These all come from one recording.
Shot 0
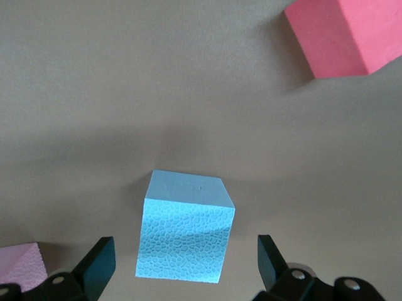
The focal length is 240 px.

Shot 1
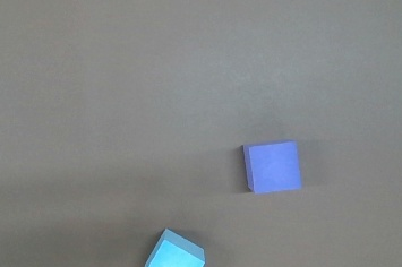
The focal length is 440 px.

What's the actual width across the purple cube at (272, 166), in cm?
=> About 6.6cm
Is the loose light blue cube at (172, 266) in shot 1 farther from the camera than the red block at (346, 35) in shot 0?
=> Yes
